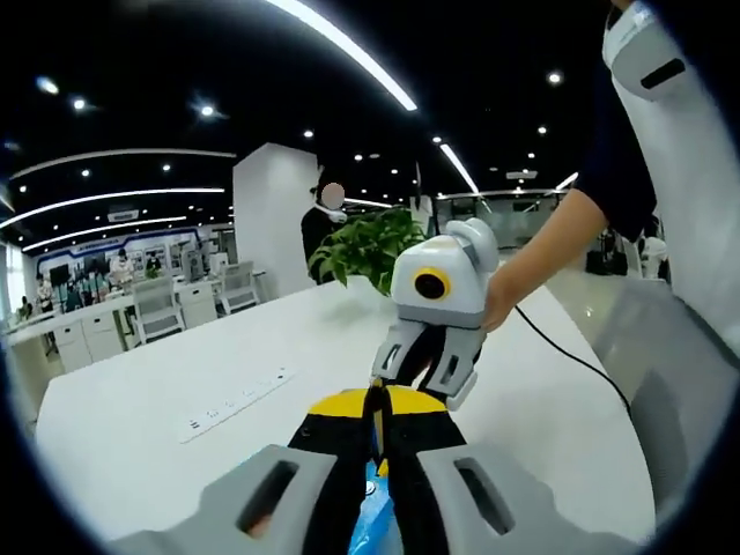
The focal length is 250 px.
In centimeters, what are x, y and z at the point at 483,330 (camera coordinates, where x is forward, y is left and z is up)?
(17.9, -8.7, -4.2)

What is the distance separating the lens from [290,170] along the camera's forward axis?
3.248 metres

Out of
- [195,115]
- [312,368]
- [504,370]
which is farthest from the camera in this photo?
[195,115]

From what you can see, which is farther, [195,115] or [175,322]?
[195,115]

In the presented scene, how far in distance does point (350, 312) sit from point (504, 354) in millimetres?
529

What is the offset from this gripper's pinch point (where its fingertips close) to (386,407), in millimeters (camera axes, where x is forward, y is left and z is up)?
(-26, -1, 6)

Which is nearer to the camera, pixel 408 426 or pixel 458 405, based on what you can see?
pixel 408 426

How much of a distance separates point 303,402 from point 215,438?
0.523 feet

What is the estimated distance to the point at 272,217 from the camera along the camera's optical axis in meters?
3.004

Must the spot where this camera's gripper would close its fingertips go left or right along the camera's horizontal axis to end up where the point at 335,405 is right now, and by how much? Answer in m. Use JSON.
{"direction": "left", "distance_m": 0.019}

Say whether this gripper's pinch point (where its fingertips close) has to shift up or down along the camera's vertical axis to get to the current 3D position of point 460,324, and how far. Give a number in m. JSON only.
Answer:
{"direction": "up", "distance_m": 0.022}

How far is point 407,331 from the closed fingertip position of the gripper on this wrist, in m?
0.091

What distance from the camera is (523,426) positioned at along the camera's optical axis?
0.226 metres

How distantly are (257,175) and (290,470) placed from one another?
3772mm

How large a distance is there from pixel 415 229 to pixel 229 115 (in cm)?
311.0

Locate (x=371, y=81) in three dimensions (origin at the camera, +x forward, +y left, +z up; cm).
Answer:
(216.9, 3.6, 230.1)

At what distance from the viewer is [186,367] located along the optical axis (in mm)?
435

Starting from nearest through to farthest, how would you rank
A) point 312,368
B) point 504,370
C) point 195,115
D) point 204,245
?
1. point 504,370
2. point 312,368
3. point 195,115
4. point 204,245

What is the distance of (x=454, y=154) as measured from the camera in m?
4.206

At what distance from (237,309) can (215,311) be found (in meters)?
0.305

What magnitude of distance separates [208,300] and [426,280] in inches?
104.73

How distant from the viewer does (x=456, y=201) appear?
17.479 feet

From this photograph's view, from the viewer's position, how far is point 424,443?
0.061 metres

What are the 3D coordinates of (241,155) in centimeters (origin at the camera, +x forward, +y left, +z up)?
(328.9, 225.7, 207.2)

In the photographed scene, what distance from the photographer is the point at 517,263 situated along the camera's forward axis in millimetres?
238

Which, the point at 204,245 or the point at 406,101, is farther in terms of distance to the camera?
the point at 204,245

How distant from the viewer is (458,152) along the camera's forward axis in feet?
14.031
